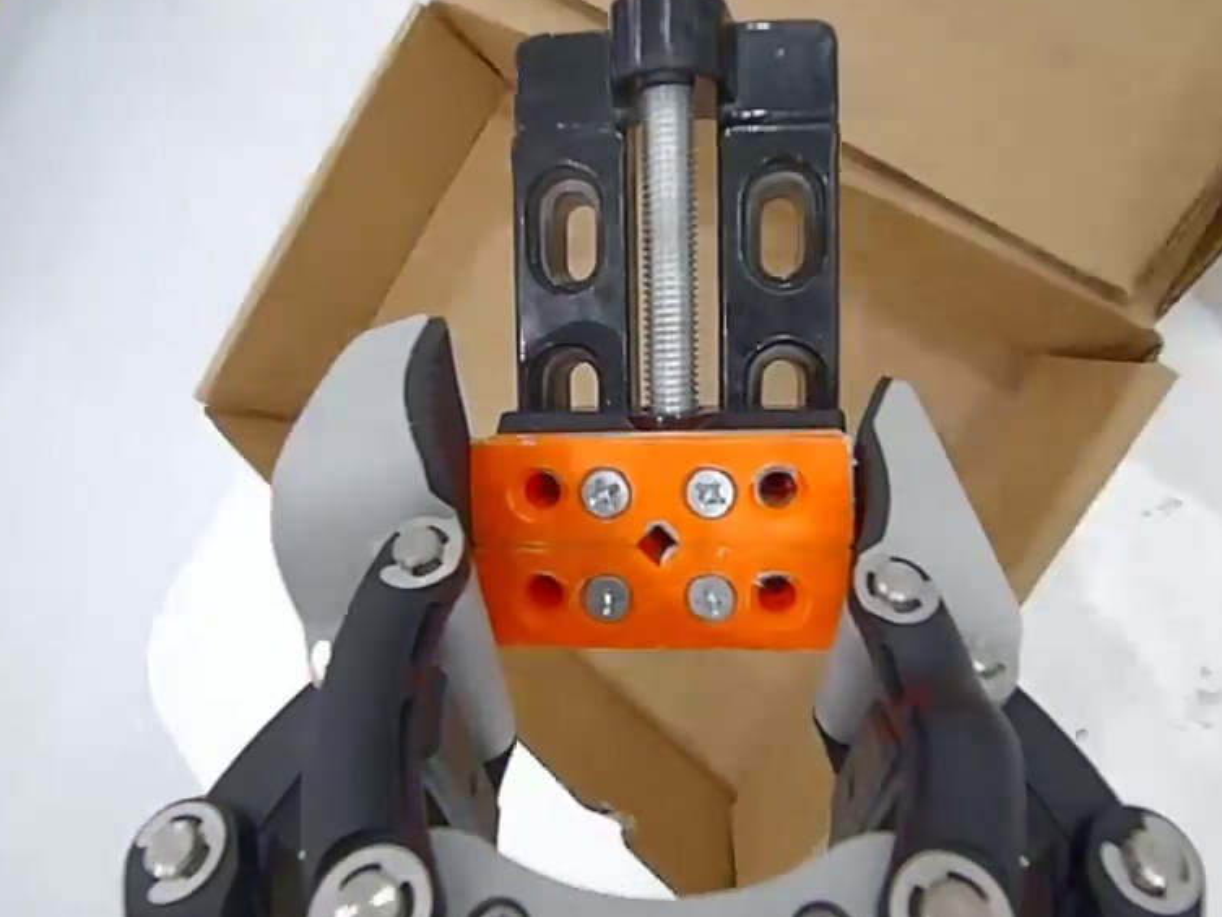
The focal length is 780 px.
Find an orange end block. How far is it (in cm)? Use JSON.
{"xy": [761, 574], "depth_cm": 10.7}
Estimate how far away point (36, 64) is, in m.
1.790
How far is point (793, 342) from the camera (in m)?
0.119
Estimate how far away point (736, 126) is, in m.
0.118
